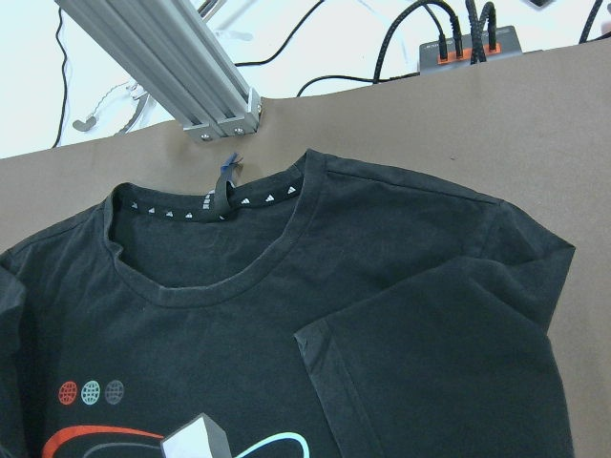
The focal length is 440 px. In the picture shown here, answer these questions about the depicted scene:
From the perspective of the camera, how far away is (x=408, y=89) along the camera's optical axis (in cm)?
35.6

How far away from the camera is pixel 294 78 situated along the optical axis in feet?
1.78

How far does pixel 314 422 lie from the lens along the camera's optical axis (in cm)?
28.5

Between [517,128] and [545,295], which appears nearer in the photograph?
[545,295]

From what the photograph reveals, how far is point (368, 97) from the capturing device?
366 millimetres

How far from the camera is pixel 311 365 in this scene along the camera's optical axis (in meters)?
0.30

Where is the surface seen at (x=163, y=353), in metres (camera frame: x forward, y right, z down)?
(0.339, -0.110, 0.097)

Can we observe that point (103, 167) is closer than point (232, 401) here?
No

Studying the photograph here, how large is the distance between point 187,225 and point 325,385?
177 millimetres

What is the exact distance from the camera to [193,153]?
0.40m

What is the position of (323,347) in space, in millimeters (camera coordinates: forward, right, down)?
(299, 11, 82)

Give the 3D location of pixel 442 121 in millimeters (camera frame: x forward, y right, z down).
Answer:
(336, 103, -81)

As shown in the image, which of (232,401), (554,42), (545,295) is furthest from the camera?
(554,42)

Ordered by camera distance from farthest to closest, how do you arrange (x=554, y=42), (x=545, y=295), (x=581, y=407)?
(x=554, y=42), (x=545, y=295), (x=581, y=407)

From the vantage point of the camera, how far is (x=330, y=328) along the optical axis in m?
0.30

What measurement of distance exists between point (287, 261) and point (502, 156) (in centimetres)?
17.1

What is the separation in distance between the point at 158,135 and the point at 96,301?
0.16 metres

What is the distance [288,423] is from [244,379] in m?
0.04

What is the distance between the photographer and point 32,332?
386 millimetres

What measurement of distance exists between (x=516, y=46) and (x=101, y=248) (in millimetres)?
428

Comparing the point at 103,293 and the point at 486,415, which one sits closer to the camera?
the point at 486,415

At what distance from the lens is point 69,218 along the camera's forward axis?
425mm

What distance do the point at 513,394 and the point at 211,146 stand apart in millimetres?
300
